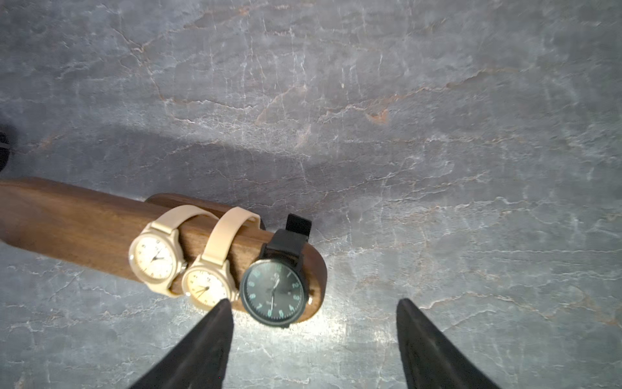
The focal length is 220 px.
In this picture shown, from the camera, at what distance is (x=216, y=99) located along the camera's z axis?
232mm

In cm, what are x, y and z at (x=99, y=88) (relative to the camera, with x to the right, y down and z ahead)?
(-24.3, -10.7, 24.8)

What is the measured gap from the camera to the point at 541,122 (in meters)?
0.20

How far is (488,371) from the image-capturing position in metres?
0.19

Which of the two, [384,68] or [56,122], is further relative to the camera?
[56,122]

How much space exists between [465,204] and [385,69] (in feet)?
0.47

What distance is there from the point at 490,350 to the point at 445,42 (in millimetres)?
267

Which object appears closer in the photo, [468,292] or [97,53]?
[468,292]

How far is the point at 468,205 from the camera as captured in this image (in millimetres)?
201

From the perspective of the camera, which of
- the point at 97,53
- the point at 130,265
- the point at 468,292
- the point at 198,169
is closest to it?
the point at 130,265

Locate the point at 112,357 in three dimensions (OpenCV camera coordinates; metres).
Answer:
(-0.213, 0.166, 0.231)

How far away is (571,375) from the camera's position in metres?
0.19

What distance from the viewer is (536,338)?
7.50 inches

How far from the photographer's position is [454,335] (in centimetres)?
19.7

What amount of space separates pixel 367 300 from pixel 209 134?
0.22m

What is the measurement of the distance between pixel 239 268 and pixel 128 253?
0.259 feet

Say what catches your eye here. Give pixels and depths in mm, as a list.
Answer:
- black watch (274,292): 127 mm

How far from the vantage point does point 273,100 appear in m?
0.23
